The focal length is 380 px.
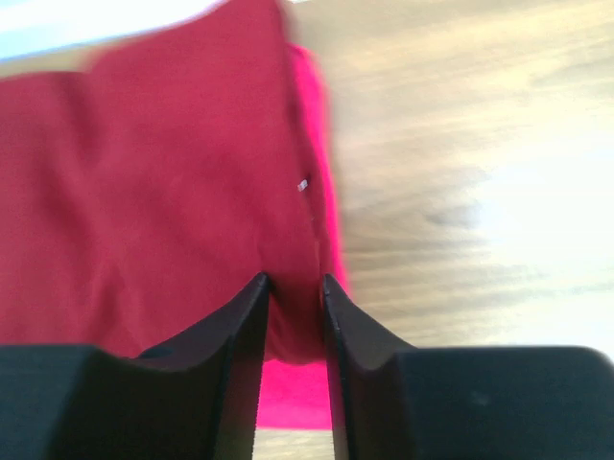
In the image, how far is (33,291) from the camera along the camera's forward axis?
20.8cm

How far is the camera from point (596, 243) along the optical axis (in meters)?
0.20

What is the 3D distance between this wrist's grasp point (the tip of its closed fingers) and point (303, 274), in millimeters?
8

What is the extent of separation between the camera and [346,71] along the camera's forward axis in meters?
0.22

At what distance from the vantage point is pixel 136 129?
18.6 centimetres

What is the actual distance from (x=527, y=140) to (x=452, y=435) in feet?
0.71

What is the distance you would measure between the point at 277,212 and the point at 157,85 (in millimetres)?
88

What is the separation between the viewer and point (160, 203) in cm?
18.5

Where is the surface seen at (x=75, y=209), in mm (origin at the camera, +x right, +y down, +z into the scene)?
(-125, -13, 198)

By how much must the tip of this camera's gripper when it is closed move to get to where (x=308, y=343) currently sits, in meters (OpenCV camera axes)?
(0.006, 0.027, 0.008)

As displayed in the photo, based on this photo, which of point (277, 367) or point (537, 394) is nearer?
point (537, 394)

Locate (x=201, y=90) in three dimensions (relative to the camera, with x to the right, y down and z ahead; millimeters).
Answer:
(-51, -68, 177)

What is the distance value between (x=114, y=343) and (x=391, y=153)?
0.609ft

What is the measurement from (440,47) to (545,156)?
3.28 inches

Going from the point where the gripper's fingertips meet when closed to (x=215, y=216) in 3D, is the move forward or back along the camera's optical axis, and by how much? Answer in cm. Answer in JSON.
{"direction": "forward", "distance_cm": 3.0}

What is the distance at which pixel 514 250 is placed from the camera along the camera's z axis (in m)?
0.21

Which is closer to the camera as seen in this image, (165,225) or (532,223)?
(165,225)

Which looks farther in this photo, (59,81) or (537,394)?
(59,81)

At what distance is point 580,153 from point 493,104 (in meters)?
0.05

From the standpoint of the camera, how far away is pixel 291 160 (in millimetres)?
168

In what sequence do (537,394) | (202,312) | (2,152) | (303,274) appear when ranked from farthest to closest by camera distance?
(2,152) > (202,312) > (303,274) > (537,394)

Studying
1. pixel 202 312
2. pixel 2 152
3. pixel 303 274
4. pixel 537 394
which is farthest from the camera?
pixel 2 152

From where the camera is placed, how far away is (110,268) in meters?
0.20

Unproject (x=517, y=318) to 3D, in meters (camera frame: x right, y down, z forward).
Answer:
(0.118, 0.048, 0.211)

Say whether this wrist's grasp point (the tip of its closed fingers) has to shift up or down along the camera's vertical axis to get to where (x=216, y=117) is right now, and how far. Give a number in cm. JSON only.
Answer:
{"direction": "up", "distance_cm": 7.4}

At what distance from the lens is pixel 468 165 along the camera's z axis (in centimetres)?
20.9

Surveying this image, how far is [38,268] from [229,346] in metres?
0.18
